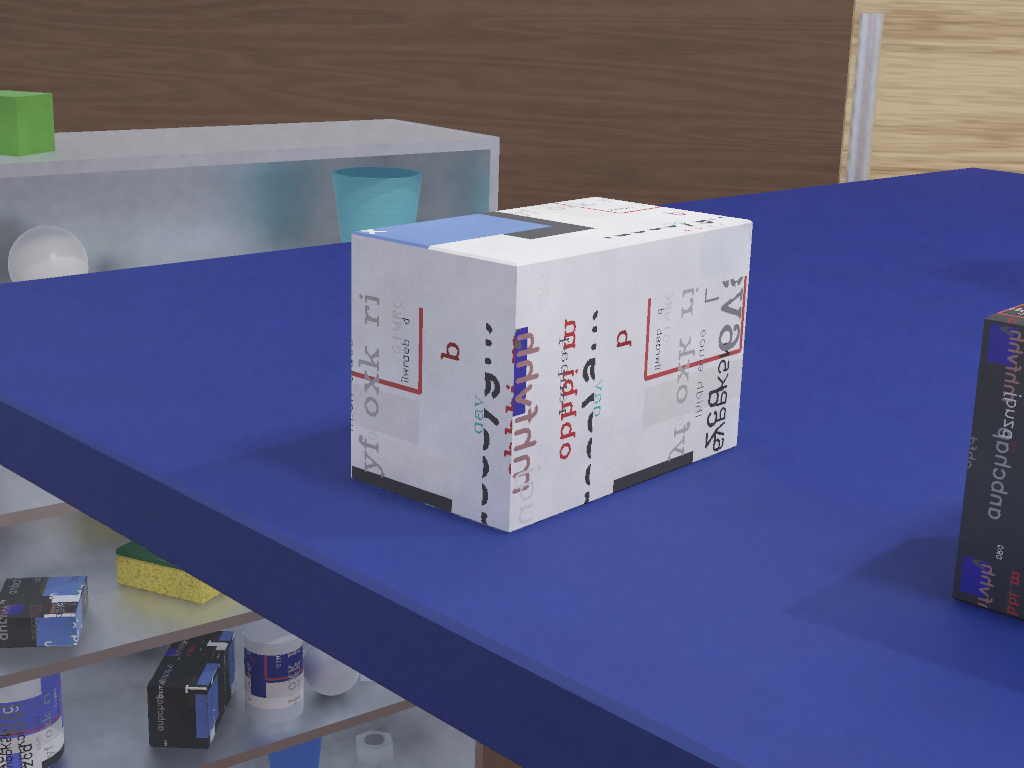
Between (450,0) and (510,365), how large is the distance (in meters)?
2.513

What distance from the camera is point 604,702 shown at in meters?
0.338

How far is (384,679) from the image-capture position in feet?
1.312

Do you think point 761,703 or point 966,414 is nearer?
point 761,703

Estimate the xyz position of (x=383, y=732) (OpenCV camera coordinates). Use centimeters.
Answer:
(-14.4, 38.9, 167.1)

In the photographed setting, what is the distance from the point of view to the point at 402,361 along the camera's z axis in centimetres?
45.1

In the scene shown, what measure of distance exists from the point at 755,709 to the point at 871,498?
0.512 ft

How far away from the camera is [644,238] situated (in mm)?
459

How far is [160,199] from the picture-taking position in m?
1.408

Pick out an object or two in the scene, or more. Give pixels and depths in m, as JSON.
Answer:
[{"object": "box", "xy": [544, 354], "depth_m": 0.430}]

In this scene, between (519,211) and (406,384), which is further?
(519,211)

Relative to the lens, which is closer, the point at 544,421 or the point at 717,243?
the point at 544,421

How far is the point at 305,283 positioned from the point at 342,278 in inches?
0.92

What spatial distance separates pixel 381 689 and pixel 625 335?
111.9 centimetres

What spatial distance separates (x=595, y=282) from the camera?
44.2 cm

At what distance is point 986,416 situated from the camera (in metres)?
0.381

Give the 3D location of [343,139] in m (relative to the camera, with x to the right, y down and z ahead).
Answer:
(-0.152, -0.221, 1.352)

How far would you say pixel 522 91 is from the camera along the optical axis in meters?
2.855
